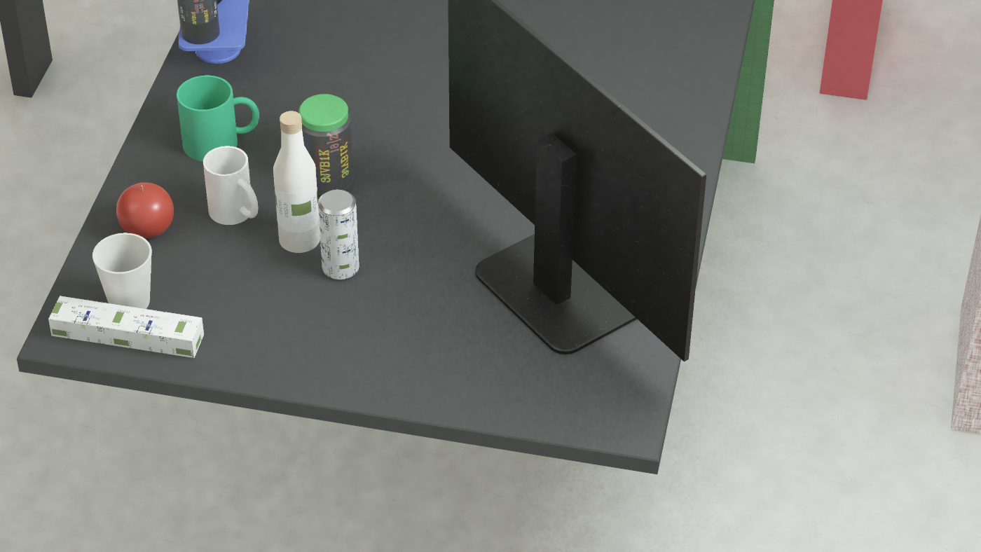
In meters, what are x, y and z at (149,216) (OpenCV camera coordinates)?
(-0.490, -0.086, 3.243)

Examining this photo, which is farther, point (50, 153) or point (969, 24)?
point (969, 24)

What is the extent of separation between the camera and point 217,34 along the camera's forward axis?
3509mm

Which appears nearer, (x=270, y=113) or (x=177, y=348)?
(x=177, y=348)

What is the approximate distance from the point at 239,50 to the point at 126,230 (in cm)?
46.1

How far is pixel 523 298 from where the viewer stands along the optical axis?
3197mm

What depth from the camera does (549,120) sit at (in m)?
3.033

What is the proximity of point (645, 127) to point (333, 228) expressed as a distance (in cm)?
53.7

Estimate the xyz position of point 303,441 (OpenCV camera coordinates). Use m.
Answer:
(-0.336, 0.297, 4.038)

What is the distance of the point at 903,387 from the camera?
4141 mm

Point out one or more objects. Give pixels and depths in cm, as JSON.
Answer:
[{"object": "cup", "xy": [125, 269], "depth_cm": 319.7}, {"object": "bottle", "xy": [296, 189], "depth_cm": 318.8}]

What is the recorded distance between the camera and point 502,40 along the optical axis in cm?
304.8

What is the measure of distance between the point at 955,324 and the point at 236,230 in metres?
1.577

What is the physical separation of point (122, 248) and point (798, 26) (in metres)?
2.156

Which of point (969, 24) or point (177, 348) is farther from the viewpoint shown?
point (969, 24)

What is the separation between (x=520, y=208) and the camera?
10.534 feet

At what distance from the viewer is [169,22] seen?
4903 mm

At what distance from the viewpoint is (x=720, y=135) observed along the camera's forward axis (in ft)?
11.370
